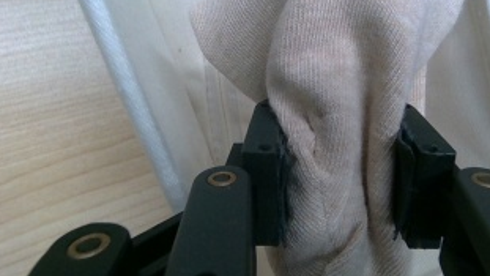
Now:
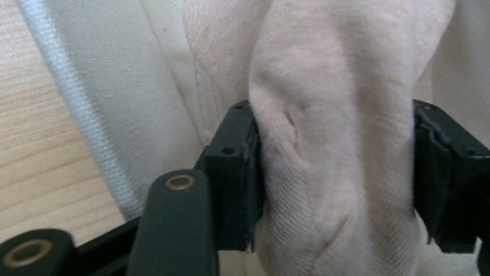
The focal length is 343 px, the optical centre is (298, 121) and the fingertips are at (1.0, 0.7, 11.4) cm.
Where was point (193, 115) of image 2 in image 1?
[204, 128]
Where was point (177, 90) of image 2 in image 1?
[191, 105]
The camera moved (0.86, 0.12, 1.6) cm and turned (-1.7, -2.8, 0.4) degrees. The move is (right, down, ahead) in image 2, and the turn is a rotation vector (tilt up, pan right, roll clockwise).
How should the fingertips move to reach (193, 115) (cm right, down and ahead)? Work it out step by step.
In image 1: (204, 128)
Lens distortion: small
With the camera's turn undone = (204, 128) rotated by (1.7, 2.8, -0.4) degrees = (222, 118)
Parallax in x = 222 − 193 = 29 px
Pixels from centre = 222 − 298 = -76 px
Depth = (focal length × move right − pixels from centre × move ahead) / parallax = (343 × 0.86 − (-76) × 1.6) / 29 = (294.98 − (-121.6)) / 29 = 416.58 / 29 = 14.4 cm
Right of the camera = (x − centre x) × depth / focal length = (193 − 298) × 14.4 / 343 = -4.4 cm
Down from the camera = (y − centre y) × depth / focal length = (115 − 121) × 14.4 / 343 = -0.3 cm
From the fingertips = (right, down, depth) − fingertips = (-4.4, -0.3, 14.4) − (1.0, 0.7, 11.4) = (-5.4, -1.0, 3.0) cm
Would the fingertips close on that exact spot? no
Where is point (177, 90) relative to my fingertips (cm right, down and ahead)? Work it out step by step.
In image 1: (191, 105)
Lens distortion: small
With the camera's turn undone = (191, 105) rotated by (1.7, 2.8, -0.4) degrees = (209, 96)
Parallax in x = 209 − 177 = 32 px
Pixels from centre = 209 − 298 = -89 px
Depth = (focal length × move right − pixels from centre × move ahead) / parallax = (343 × 0.86 − (-89) × 1.6) / 32 = (294.98 − (-142.4)) / 32 = 437.38 / 32 = 13.7 cm
Right of the camera = (x − centre x) × depth / focal length = (177 − 298) × 13.7 / 343 = -4.8 cm
Down from the camera = (y − centre y) × depth / focal length = (90 − 121) × 13.7 / 343 = -1.2 cm
From the fingertips = (right, down, depth) − fingertips = (-4.8, -1.2, 13.7) − (1.0, 0.7, 11.4) = (-5.8, -1.9, 2.3) cm
Would the fingertips close on that exact spot? no
